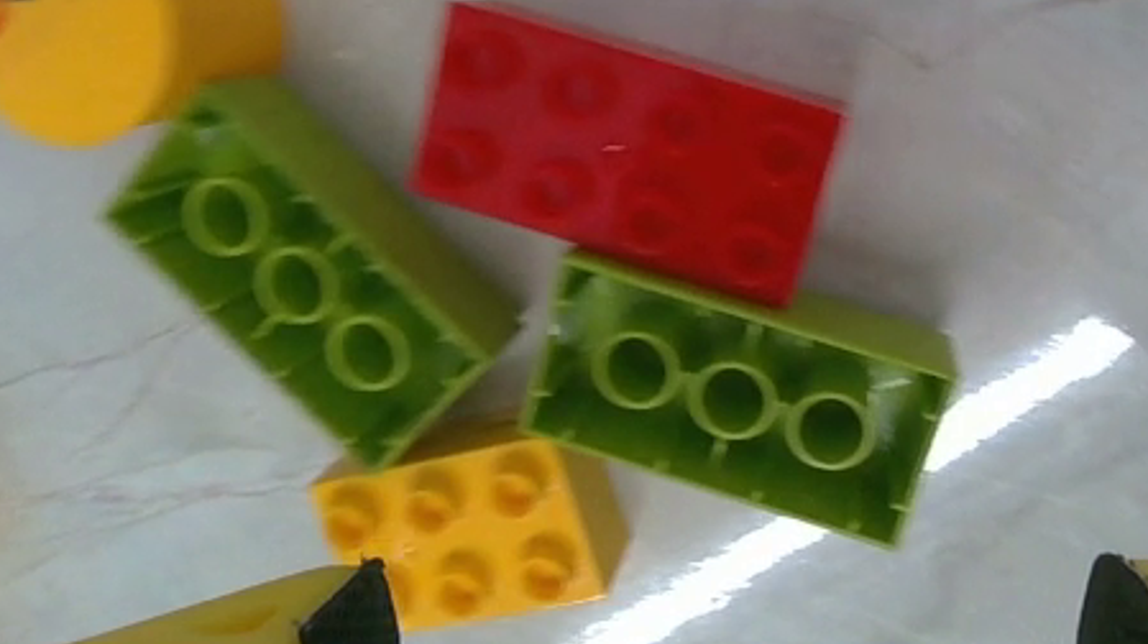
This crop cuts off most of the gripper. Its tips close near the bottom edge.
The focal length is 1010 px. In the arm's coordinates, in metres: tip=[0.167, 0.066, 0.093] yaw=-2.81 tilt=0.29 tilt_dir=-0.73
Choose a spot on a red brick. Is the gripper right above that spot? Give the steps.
Red brick: pixel (627, 152)
Going straight down, the gripper lands at: (796, 372)
Offset right in the picture ≈ -0.025 m
Offset up in the picture ≈ 0.034 m
Picture right, in the arm's axes = (cos(yaw), sin(yaw)) = (cos(-2.81), sin(-2.81)) = (-0.946, -0.326)
Picture up, in the arm's axes = (-sin(yaw), cos(yaw)) = (0.326, -0.946)
Move = offset right · picture right + offset up · picture up = -0.025 · (-0.946, -0.326) + 0.034 · (0.326, -0.946) = (0.035, -0.024) m
New position = tip + move = (0.167, 0.066) + (0.035, -0.024) = (0.202, 0.042) m
Length of the move = √(0.035² + (-0.024)²) = 0.042 m
Lined up (within 0.02 m)? 0.042 ≥ 0.02, so no
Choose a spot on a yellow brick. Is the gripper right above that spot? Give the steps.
Yellow brick: pixel (464, 532)
Going straight down, the gripper lands at: (796, 372)
Offset right in the picture ≈ -0.058 m
Offset up in the picture ≈ -0.032 m
Picture right, in the arm's axes = (cos(yaw), sin(yaw)) = (cos(-2.81), sin(-2.81)) = (-0.946, -0.326)
Picture up, in the arm's axes = (-sin(yaw), cos(yaw)) = (0.326, -0.946)
Move = offset right · picture right + offset up · picture up = -0.058 · (-0.946, -0.326) + (-0.032) · (0.326, -0.946) = (0.044, 0.049) m
New position = tip + move = (0.167, 0.066) + (0.044, 0.049) = (0.211, 0.115) m
Length of the move = √(0.044² + 0.049²) = 0.066 m
Lined up (within 0.02 m)? 0.066 ≥ 0.02, so no
